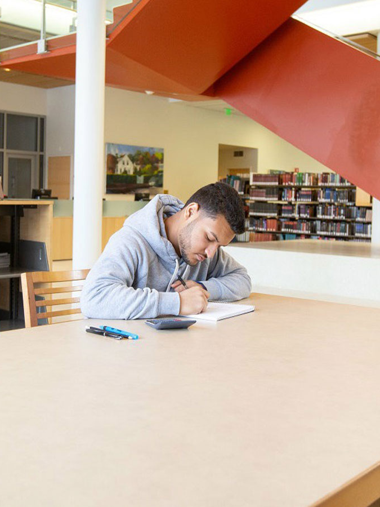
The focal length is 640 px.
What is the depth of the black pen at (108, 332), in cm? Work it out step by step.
Opposite edges: (87, 327), (130, 337)
Real size across the line of sight: about 11.6 cm
Size in the image = sqrt((130 - 87)^2 + (337 - 327)^2) = 44 px
Depth = focal length * real size / size in the image = 640 * 11.6 / 44 = 168.7 cm
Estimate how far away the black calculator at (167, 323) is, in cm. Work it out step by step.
Opposite edges: (145, 323), (196, 321)
Real size across the line of sight: about 14.2 cm
Size in the image = sqrt((196 - 145)^2 + (323 - 321)^2) = 51 px
Depth = focal length * real size / size in the image = 640 * 14.2 / 51 = 178.2 cm
